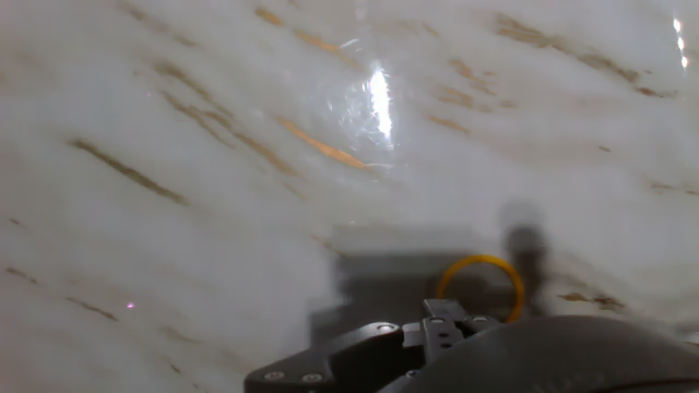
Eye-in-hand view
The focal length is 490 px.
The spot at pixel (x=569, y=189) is 0.000 metres above the table.
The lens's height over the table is 0.335 metres.
